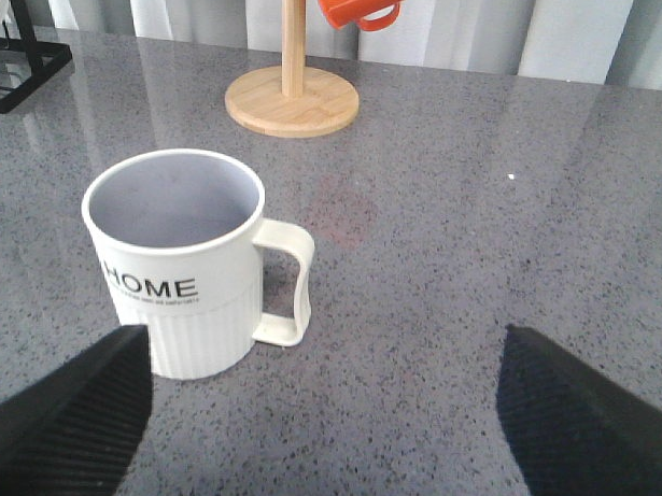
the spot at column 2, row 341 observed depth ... 29.9 cm
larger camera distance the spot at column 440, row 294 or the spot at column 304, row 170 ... the spot at column 304, row 170
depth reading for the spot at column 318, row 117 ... 49.0 cm
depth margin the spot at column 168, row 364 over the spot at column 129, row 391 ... 17.4 cm
